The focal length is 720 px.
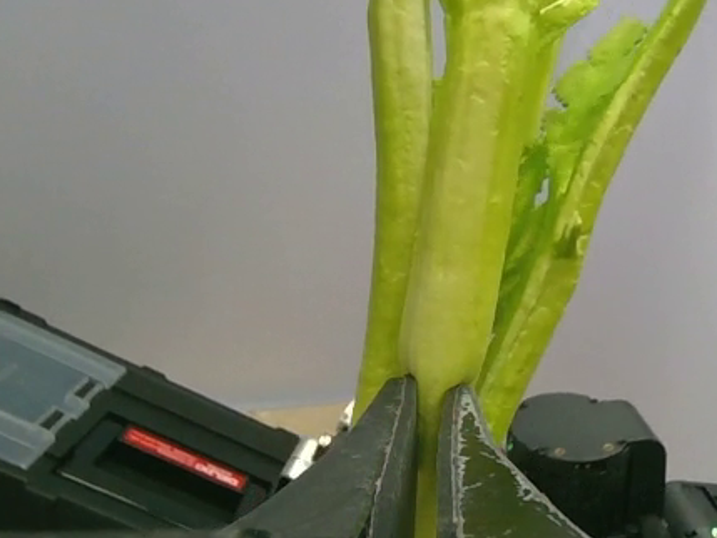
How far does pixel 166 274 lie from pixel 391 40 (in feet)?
2.289

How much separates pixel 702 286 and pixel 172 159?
0.635 metres

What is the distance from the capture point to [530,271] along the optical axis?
156 millimetres

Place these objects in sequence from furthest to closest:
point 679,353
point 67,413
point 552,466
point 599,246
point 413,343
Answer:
point 599,246 → point 679,353 → point 67,413 → point 552,466 → point 413,343

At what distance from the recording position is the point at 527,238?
0.516 feet

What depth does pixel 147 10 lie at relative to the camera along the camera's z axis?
0.653 metres

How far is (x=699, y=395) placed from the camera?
849 millimetres

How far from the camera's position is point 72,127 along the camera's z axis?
0.668 metres

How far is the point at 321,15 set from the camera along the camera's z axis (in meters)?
0.755

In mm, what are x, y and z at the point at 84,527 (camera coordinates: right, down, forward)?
(-159, 153, 451)

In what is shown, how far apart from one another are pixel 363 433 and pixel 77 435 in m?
0.440

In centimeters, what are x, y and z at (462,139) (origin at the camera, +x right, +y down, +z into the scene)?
(2.0, -2.5, 13.9)

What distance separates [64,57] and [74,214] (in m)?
0.148

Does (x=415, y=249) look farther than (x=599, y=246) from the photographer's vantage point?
No

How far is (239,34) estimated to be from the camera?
713mm

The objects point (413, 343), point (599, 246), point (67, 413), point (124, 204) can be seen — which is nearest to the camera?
point (413, 343)

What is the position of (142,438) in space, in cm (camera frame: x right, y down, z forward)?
(-14.7, 11.8, 52.8)

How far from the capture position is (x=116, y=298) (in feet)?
2.599

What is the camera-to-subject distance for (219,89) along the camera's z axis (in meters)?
0.732

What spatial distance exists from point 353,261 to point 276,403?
231mm

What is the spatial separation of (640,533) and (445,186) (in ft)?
0.824

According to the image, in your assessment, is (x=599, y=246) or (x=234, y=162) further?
(x=599, y=246)

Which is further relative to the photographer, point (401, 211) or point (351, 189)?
point (351, 189)
